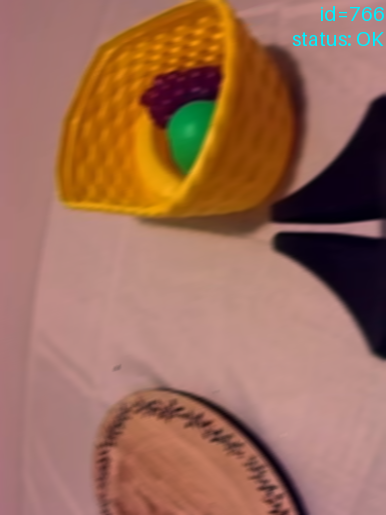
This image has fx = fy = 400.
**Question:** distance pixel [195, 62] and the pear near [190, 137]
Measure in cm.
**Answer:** 10.0 centimeters

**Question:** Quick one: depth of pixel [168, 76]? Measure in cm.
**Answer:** 36.1 centimeters

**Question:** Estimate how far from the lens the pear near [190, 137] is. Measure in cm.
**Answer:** 31.6 centimeters

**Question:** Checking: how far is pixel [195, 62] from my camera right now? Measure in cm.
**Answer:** 35.6 centimeters

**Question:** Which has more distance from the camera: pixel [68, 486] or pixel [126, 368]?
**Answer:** pixel [68, 486]

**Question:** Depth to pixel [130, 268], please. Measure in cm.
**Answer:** 44.2 centimeters

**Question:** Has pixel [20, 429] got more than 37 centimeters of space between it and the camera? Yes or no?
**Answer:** yes

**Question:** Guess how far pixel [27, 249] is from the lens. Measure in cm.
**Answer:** 59.7 centimeters

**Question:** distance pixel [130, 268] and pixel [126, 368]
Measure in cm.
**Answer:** 11.2 centimeters

